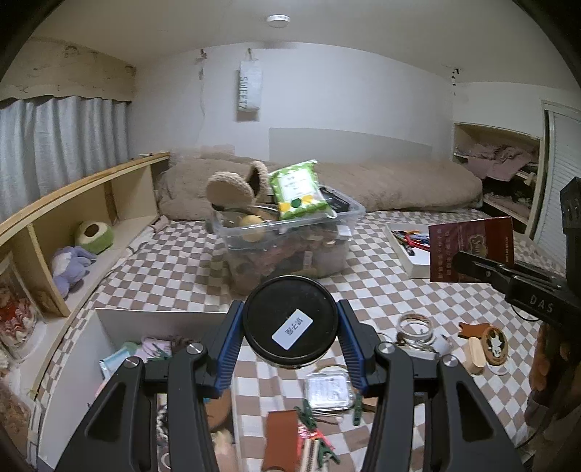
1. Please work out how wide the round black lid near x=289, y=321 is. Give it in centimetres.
For the round black lid near x=289, y=321, the width is 4.7 centimetres.
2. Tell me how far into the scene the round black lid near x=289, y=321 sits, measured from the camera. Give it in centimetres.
The z-distance from the camera to the round black lid near x=289, y=321 is 10.4 centimetres.
